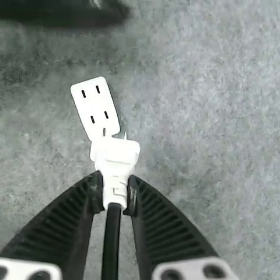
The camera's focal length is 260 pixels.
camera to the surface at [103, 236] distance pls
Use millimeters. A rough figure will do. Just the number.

260

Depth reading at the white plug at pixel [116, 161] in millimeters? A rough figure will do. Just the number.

134

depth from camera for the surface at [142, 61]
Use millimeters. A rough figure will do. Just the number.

244

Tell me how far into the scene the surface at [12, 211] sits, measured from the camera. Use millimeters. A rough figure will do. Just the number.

233

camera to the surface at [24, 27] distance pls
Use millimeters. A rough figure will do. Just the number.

213

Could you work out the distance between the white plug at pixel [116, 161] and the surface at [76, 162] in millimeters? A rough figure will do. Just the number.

117

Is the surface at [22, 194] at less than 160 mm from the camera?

No.

